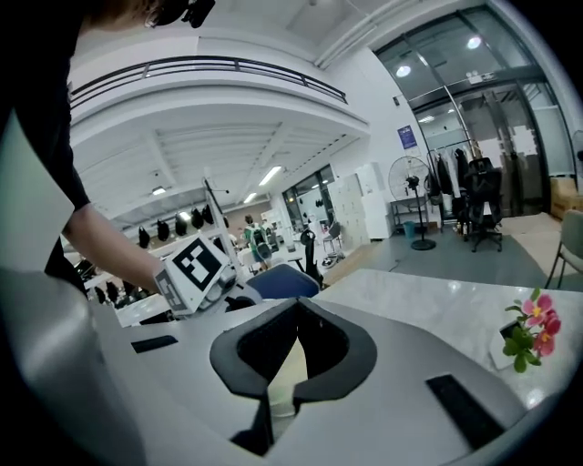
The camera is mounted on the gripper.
What's the depth to pixel (258, 144)?
A) 480 cm B) 238 cm

B)

Looking at this photo, is pixel (388, 187) farther from the camera than pixel (342, 217)?
A) Yes B) No

B)

Find the distance between pixel (267, 150) and the camera.
A) 518 cm B) 129 cm C) 258 cm D) 64 cm

C)

I'm checking: pixel (396, 248) further than 110 cm from the camera?
A) No B) Yes

B)

Is it the case that pixel (229, 174) lies farther from the camera than pixel (276, 139)?
A) No B) Yes

B)

Distance, pixel (229, 174) to pixel (388, 187)?
A) 775 cm B) 194 cm C) 388 cm

C)

